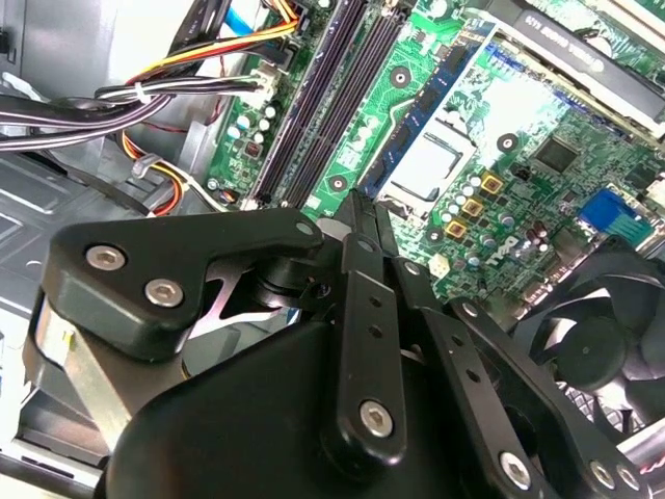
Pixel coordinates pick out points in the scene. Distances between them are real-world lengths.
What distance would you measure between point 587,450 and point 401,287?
55mm

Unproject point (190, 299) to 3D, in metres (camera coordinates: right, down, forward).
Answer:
(-0.026, 0.010, 0.075)

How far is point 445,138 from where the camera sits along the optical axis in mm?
242

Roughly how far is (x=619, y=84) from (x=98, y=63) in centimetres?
28.8

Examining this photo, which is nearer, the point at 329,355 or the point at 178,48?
the point at 329,355

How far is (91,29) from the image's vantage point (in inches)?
9.90

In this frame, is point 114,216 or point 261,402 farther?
point 114,216

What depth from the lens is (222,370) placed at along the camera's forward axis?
6.8 cm

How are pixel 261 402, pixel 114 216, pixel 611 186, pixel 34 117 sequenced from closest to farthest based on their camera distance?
pixel 261 402 < pixel 34 117 < pixel 114 216 < pixel 611 186

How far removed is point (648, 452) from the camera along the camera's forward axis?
0.514 ft

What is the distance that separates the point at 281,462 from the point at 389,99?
8.61 inches

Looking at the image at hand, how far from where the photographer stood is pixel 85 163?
0.234 m

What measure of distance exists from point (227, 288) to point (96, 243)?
0.105 ft

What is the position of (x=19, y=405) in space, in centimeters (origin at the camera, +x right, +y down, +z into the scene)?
(-14.8, 7.6, 19.3)

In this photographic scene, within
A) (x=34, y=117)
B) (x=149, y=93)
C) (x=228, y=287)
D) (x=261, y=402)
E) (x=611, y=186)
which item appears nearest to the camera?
(x=261, y=402)

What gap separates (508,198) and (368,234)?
0.525ft

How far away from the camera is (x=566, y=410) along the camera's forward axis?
3.80 inches

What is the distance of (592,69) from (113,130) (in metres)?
0.218

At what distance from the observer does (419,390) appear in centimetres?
8.5

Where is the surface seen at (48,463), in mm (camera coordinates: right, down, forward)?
(-141, 108, 202)

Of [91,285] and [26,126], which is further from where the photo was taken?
[26,126]

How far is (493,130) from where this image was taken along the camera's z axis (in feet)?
0.792

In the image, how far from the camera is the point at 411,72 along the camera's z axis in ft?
0.755
